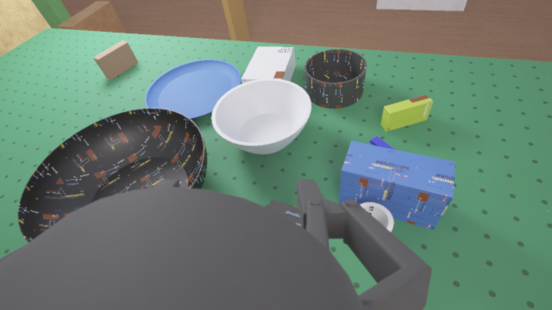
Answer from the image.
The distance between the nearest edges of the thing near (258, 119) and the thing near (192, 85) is 37 millimeters.
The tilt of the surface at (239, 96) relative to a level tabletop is 67°.
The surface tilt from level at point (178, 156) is 33°.
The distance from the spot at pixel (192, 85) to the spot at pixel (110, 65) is 202 millimeters.
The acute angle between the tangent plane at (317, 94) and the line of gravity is 1°.
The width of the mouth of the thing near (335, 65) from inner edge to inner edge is 95 millimeters.
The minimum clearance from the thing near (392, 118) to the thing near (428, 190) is 97 millimeters.
